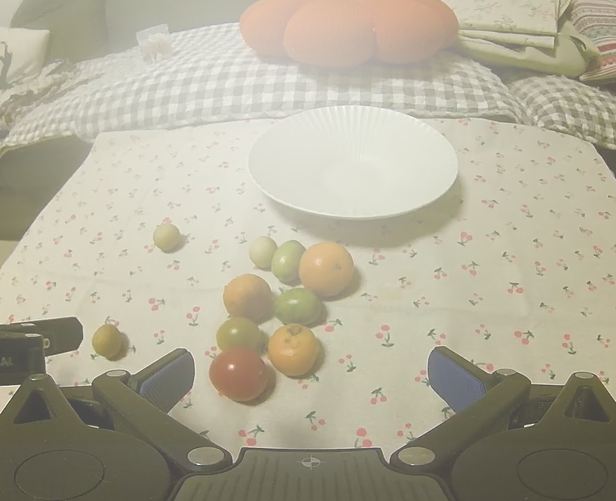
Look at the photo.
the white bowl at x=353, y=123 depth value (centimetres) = 41.2
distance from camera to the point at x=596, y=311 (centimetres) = 23.4
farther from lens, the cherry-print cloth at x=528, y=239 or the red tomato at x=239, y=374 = cherry-print cloth
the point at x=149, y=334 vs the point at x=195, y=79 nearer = point at x=149, y=334
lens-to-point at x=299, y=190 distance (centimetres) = 34.6
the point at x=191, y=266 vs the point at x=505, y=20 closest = point at x=191, y=266
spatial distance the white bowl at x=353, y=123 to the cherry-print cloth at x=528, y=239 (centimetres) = 24.0
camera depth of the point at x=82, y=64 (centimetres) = 87.9
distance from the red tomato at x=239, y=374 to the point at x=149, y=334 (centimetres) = 10.7
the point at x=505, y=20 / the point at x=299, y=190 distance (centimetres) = 54.4
